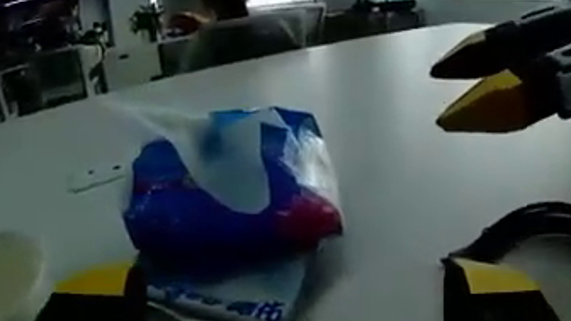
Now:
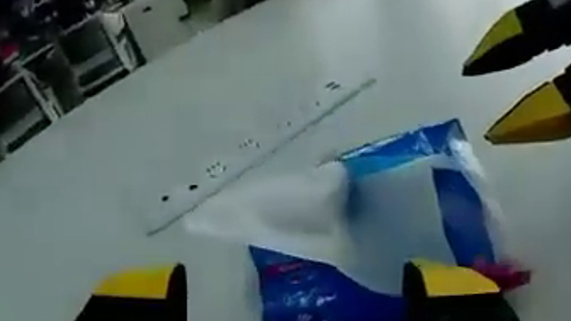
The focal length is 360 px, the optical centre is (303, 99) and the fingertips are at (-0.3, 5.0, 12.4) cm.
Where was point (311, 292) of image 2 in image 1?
[172, 201]
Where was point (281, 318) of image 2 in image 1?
[142, 218]
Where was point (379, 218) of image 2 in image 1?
[230, 154]
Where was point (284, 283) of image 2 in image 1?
[151, 189]
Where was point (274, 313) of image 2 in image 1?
[139, 213]
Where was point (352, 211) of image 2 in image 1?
[212, 148]
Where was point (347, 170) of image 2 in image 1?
[217, 122]
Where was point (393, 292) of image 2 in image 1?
[246, 211]
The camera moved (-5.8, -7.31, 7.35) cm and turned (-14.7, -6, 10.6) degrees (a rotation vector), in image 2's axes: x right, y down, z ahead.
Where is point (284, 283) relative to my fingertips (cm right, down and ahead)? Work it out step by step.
Match in image 1: (151, 189)
Lens distortion: noticeable, but triangulation still works here
Corrected for the turn = (151, 189) rotated by (14.7, 6, -10.6) degrees = (208, 115)
Shift in y = 115 − 283 = -168 px
Pixels from centre = 115 − 99 = 16 px
Depth = (focal length × move down − pixels from centre × move ahead) ÷ shift = (360 × (-7.31) − 16 × 7.35) ÷ (-168) = (-2631.6 − 117.6) ÷ (-168) = -2749.2 ÷ (-168) = 16.4 cm
Right of the camera ≈ -1.0 cm
Down from the camera ≈ 9.2 cm
From the fingertips = (right, down, depth) − fingertips = (-1.0, 9.2, 16.4) − (-0.3, 5.0, 12.4) = (-0.7, 4.2, 4.0) cm
Between the fingers? no
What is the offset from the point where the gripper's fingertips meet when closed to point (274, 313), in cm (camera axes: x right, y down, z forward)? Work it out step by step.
Match in image 1: (139, 213)
Lens distortion: noticeable, but triangulation still works here
Corrected for the turn = (139, 213) rotated by (14.7, 6, -10.6) degrees = (203, 137)
Shift in y = 137 − 313 = -176 px
Pixels from centre = 137 − 99 = 38 px
Depth = (focal length × move down − pixels from centre × move ahead) ÷ shift = (360 × (-7.31) − 38 × 7.35) ÷ (-176) = (-2631.6 − 279.3) ÷ (-176) = -2910.9 ÷ (-176) = 16.5 cm
Right of the camera ≈ -1.5 cm
Down from the camera ≈ 11.2 cm
From the fingertips = (right, down, depth) − fingertips = (-1.5, 11.2, 16.5) − (-0.3, 5.0, 12.4) = (-1.2, 6.2, 4.1) cm
Between the fingers? no
